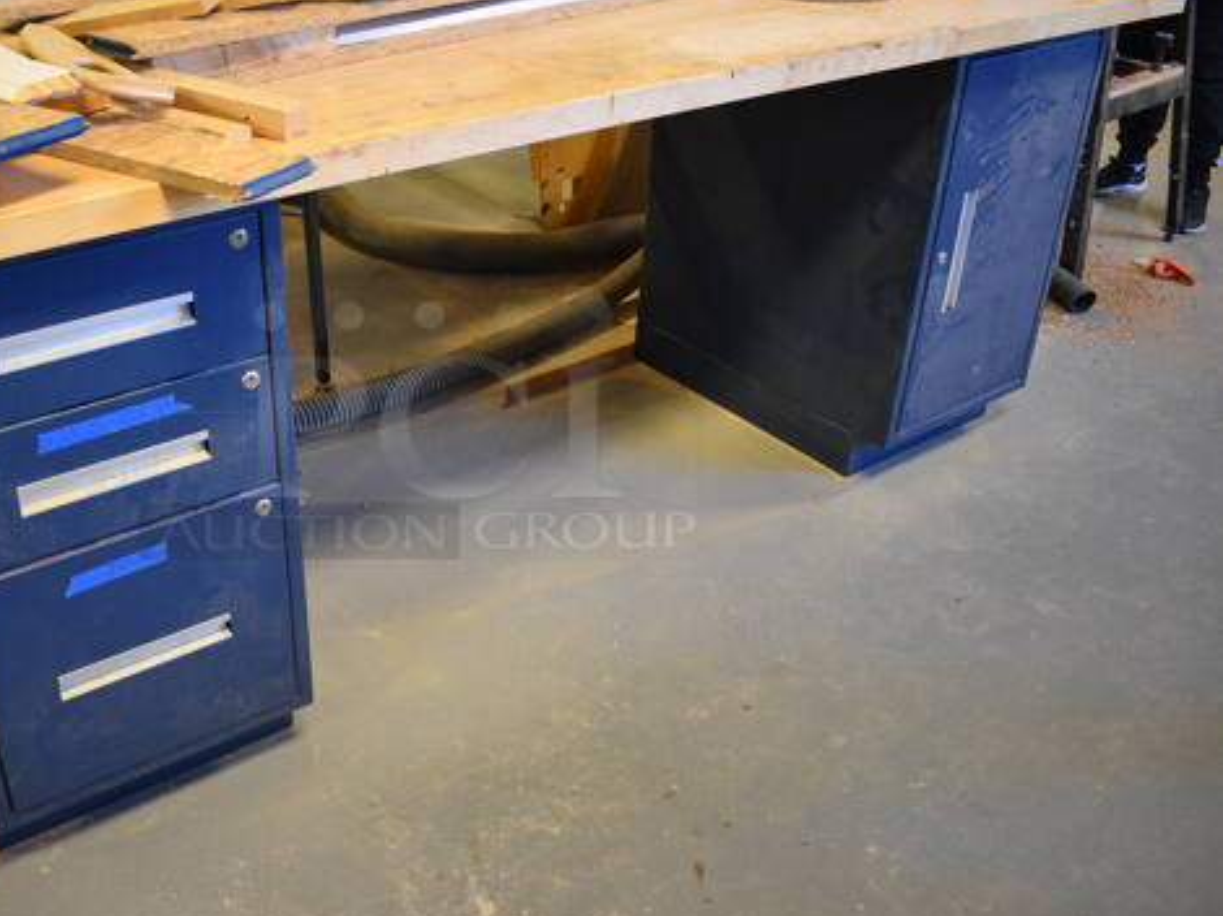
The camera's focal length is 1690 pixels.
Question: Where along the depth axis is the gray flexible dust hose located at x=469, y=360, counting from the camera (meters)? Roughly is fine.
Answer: 2.90 meters

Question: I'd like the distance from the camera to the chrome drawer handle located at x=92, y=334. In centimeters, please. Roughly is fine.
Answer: 170 centimeters

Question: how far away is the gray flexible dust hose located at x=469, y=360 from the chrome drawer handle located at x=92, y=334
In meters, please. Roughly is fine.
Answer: 1.27 meters

